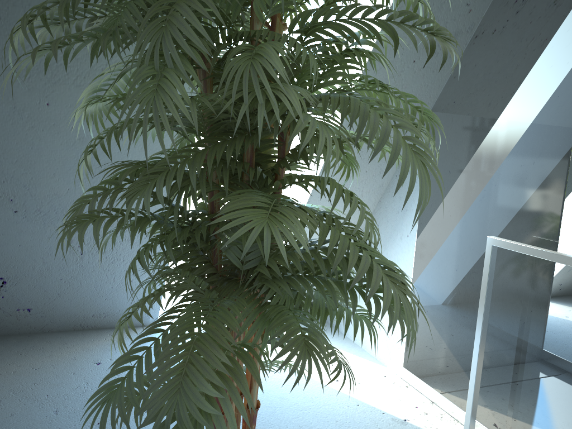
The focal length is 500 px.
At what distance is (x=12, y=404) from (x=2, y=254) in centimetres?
68

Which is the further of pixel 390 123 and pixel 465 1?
pixel 465 1

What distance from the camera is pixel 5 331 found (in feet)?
8.99

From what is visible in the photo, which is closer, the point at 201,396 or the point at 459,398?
the point at 201,396

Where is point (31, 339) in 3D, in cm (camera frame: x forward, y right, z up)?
(273, -140, -69)

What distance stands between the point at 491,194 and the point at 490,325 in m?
0.54

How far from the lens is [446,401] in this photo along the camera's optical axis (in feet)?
7.39

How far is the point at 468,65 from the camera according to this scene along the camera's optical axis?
7.09ft

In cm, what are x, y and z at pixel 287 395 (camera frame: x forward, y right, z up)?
(231, 1, -84)

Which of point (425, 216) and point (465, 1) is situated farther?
point (425, 216)

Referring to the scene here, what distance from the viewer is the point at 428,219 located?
239cm

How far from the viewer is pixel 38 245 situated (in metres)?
2.35

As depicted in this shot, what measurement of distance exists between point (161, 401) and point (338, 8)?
84cm

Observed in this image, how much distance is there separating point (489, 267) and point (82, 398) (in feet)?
5.84

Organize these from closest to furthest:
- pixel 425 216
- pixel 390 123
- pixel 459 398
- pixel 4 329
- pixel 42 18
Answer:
pixel 390 123 < pixel 42 18 < pixel 459 398 < pixel 425 216 < pixel 4 329

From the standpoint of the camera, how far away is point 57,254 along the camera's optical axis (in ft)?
7.95

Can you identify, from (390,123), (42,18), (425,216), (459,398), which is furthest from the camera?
(425,216)

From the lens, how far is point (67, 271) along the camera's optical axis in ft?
8.29

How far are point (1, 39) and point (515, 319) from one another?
210cm

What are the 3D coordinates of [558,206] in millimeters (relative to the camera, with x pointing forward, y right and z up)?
(1744, 959, 27)

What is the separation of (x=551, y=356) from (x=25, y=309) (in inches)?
98.4

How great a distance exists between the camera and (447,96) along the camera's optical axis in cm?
228

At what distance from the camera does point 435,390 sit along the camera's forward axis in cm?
233
